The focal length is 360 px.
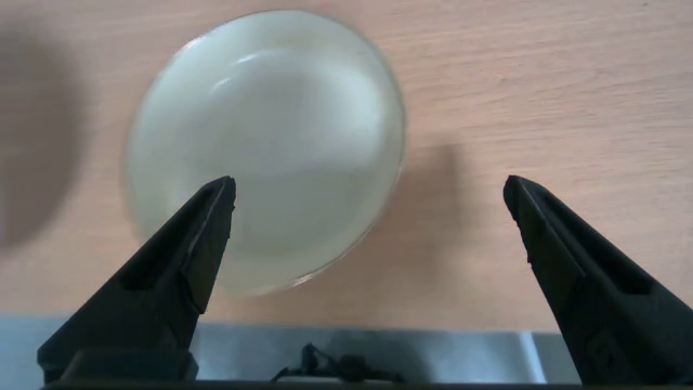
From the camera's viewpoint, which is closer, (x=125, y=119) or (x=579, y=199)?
(x=579, y=199)

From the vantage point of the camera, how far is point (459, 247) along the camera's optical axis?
168mm

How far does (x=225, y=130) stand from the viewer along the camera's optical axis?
0.217 m

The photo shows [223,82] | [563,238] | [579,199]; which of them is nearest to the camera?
[563,238]

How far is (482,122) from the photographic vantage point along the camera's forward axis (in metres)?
0.186

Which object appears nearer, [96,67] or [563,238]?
[563,238]

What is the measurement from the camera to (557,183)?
6.62 inches

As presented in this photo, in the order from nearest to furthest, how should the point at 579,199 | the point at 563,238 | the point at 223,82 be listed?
the point at 563,238, the point at 579,199, the point at 223,82

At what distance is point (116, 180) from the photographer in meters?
0.224

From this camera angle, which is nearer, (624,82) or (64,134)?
(624,82)

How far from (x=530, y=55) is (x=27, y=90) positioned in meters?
0.349

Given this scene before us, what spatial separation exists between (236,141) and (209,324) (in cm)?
10.3

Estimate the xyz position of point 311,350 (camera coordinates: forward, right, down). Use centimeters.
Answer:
(17.0, -1.6, 7.4)

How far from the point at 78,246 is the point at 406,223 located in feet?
0.638

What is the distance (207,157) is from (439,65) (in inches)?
5.72

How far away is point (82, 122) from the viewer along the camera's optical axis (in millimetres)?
246

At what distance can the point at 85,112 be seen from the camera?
0.817 feet

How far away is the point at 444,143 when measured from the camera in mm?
186

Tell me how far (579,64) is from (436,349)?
0.530 ft

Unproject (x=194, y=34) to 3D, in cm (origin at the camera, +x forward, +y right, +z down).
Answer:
(25.3, -10.7, -11.5)

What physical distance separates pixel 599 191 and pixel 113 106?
29.4 cm

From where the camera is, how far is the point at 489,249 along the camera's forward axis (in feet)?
0.540

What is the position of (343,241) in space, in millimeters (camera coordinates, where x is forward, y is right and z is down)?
(178, -1, 23)
